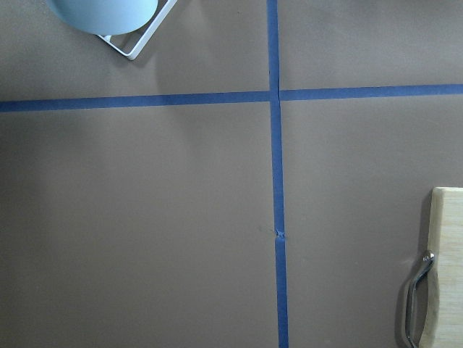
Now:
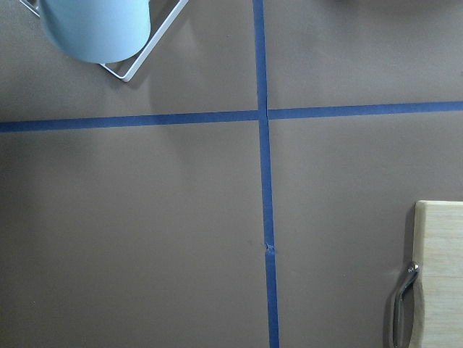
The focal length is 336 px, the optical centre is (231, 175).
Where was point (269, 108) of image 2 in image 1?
[281, 89]
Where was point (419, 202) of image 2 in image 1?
[436, 189]
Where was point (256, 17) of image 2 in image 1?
out of view
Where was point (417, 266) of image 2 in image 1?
[432, 255]
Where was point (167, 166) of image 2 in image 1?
[174, 149]
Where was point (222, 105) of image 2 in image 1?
[232, 85]
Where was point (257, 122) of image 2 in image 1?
[268, 103]
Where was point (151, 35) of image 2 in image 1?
[158, 10]
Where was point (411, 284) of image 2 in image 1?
[425, 273]
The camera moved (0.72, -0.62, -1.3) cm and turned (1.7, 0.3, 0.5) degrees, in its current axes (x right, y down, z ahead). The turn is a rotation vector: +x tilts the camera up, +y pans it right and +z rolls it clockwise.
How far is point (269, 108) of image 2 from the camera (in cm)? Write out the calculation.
Same point in image 1: (281, 89)
Lens distortion: small
Corrected for the turn = (281, 89) rotated by (-1.7, -0.3, -0.5) degrees = (278, 99)
Shift in x = 278 - 269 = 9 px, too small to triangulate
Depth ≈ 33.5 cm
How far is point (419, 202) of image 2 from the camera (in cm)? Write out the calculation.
Same point in image 1: (436, 189)
Lens distortion: small
Corrected for the turn = (436, 189) rotated by (-1.7, -0.3, -0.5) degrees = (434, 197)
Shift in x = 434 - 419 = 15 px
Pixels from centre = 434 - 231 = 203 px
Depth = (focal length * move right - pixels from centre * move ahead) / shift = (336 * 0.72 - 203 * (-1.3)) / 15 = (241.92 - (-263.9)) / 15 = 505.82 / 15 = 33.7 cm
